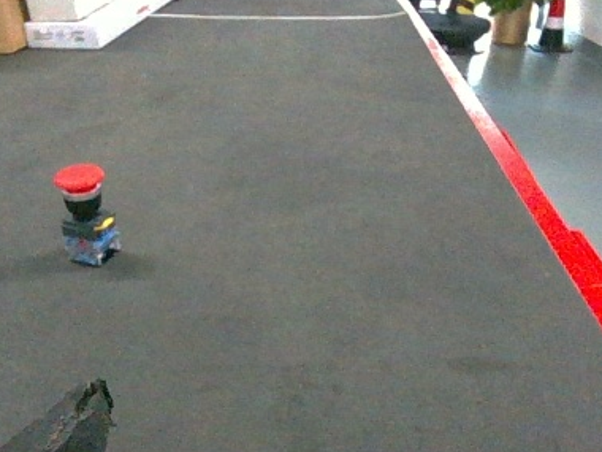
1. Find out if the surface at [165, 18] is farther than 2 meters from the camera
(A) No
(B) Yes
(A)
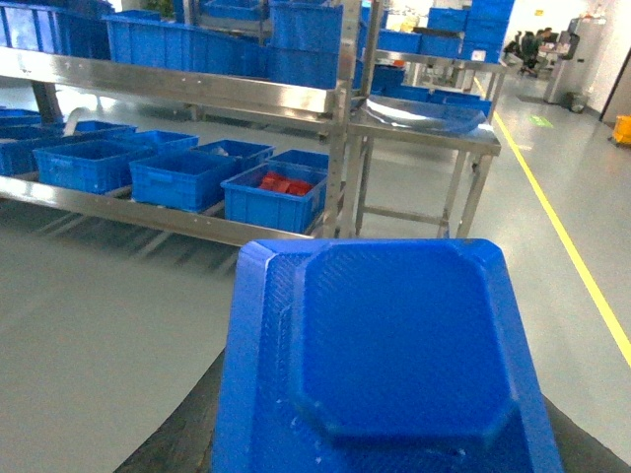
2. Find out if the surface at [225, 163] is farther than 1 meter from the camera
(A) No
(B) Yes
(B)
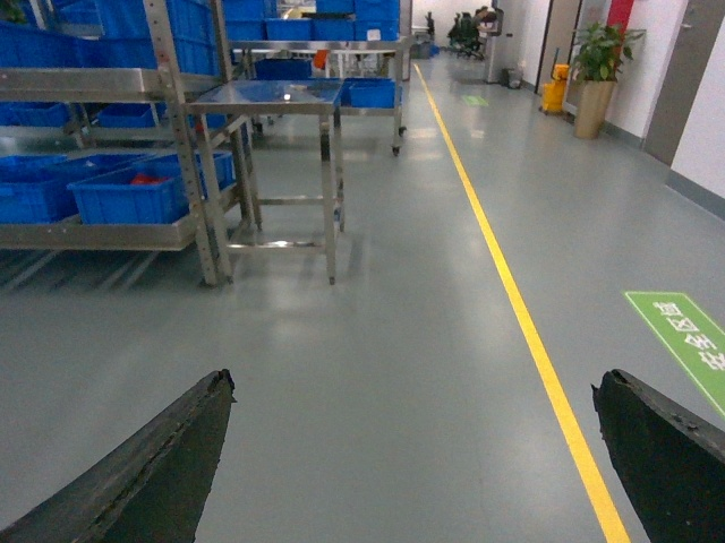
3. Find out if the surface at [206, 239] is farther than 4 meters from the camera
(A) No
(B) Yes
(A)
